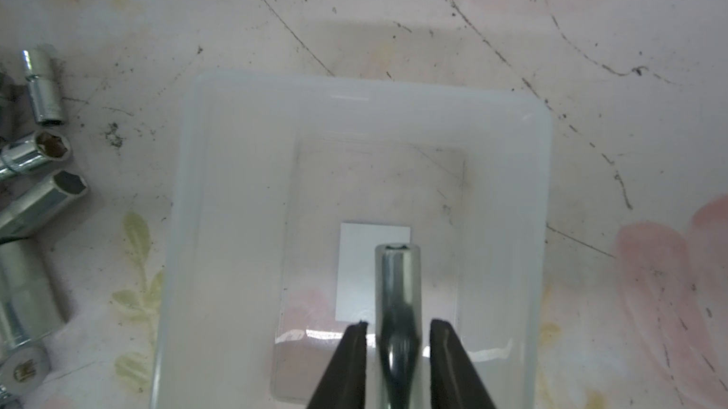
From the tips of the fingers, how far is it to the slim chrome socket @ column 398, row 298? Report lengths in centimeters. 1.8
